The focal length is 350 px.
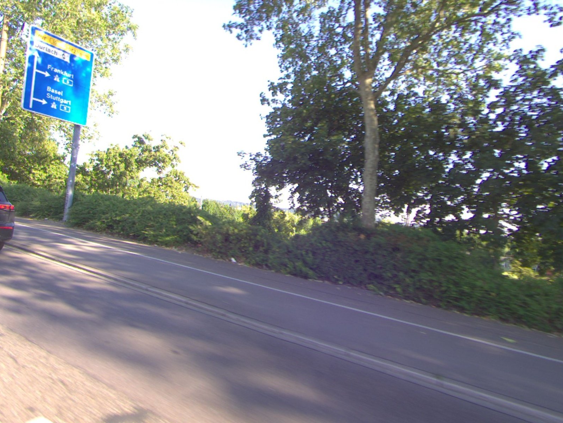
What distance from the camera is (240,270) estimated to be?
31.5 ft

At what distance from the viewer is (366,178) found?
35.2 feet

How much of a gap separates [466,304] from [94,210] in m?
14.0

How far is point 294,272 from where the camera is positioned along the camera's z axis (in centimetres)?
945

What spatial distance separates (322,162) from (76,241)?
8.45m

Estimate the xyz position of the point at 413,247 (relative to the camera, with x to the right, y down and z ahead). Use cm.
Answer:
(323, 85, 851)

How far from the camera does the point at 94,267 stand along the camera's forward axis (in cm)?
769

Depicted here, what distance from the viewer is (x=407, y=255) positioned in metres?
8.53

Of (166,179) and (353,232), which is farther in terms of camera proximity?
(166,179)

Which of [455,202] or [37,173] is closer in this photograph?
[455,202]

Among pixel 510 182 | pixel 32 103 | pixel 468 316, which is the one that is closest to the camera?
pixel 468 316

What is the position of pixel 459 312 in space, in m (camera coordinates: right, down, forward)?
(3.86, 2.11, 7.48)

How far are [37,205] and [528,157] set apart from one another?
19.7 metres

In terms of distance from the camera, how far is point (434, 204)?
10.7 m

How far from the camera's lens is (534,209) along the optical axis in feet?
27.8

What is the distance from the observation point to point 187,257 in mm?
10818

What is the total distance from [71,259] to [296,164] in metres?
6.95

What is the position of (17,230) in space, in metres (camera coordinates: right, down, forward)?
(-5.42, 0.37, 7.11)

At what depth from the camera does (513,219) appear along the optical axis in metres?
10.4

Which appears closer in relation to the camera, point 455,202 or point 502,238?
point 502,238

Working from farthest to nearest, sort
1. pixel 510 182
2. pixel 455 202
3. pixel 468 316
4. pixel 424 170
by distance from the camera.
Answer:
pixel 455 202, pixel 424 170, pixel 510 182, pixel 468 316

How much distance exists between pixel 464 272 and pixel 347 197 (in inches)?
277

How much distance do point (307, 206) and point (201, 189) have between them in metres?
15.4
